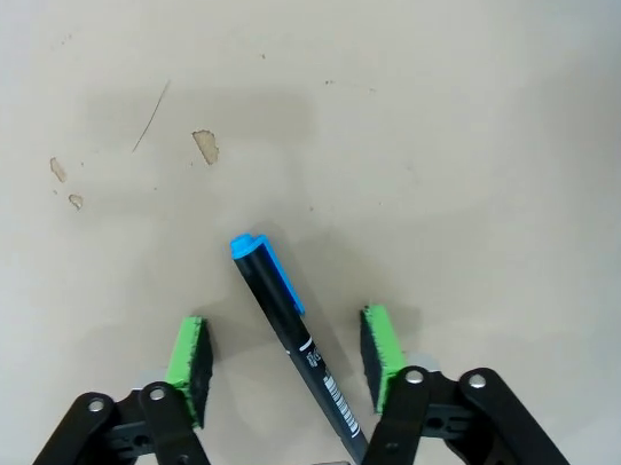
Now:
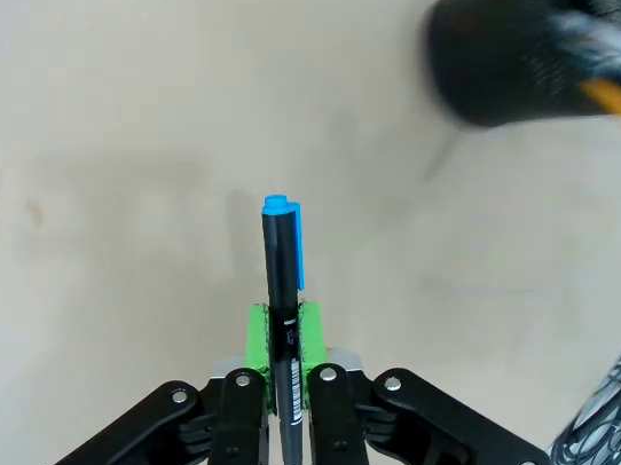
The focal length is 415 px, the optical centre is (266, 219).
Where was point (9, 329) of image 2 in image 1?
[125, 285]
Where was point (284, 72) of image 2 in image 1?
[549, 53]
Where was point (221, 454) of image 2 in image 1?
on the gripper
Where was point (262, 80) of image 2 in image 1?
[527, 54]
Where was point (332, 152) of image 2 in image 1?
[575, 162]
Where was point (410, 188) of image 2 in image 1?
out of view
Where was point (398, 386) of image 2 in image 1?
on the gripper
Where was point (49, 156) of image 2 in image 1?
[247, 68]
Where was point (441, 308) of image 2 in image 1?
[605, 358]
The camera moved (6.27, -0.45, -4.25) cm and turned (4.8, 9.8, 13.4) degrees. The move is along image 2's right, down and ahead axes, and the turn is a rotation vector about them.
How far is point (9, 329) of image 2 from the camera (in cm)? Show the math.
In image 1: (125, 285)
Lens distortion: too large to triangulate
Depth by eye ≈ 18.1 cm
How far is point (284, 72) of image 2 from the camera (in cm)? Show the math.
In image 1: (549, 53)
Lens distortion: too large to triangulate
Depth by eye ≈ 19.2 cm
